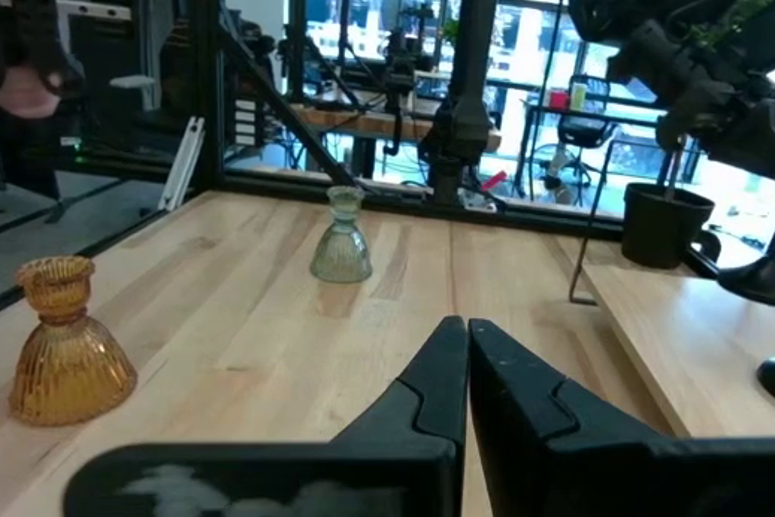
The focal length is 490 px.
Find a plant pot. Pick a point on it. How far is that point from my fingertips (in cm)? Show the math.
Where the fingertips would meet: pixel (476, 345), depth ≈ 10.9 cm
Plant pot: pixel (663, 223), depth ≈ 66.9 cm
Forward = object depth - fingertip depth = 66.9 - 10.9 = 56.0 cm
Right of the fingertips ≈ 31.4 cm
Down from the fingertips ≈ -7.3 cm
Total distance = √(forward² + right² + down²) = √(56.0² + 31.4² + (-7.3)²) = 64.6 cm
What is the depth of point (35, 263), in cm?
29.4
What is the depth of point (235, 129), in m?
0.773
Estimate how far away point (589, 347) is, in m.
0.470
